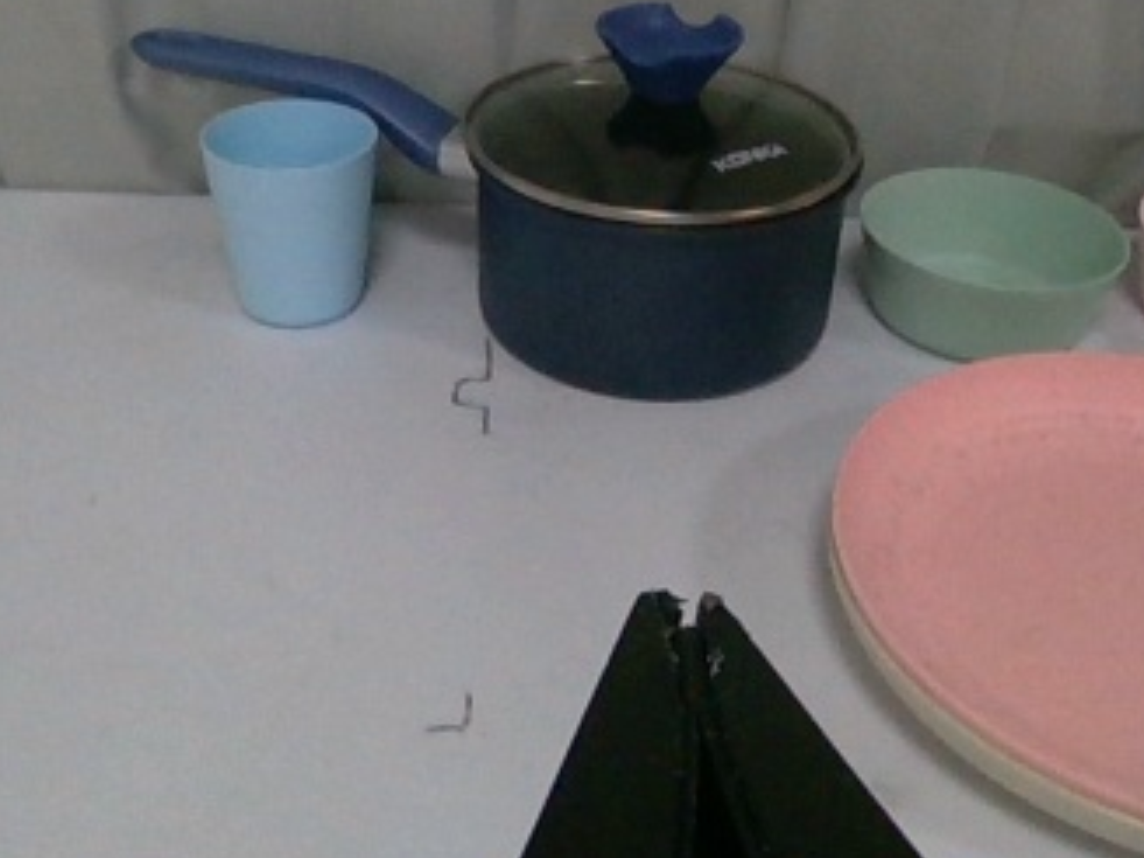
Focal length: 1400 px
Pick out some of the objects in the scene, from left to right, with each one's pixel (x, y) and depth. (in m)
light blue cup: [292, 180]; 0.578 m
blue saucepan: [537, 92]; 0.618 m
green bowl: [967, 264]; 0.681 m

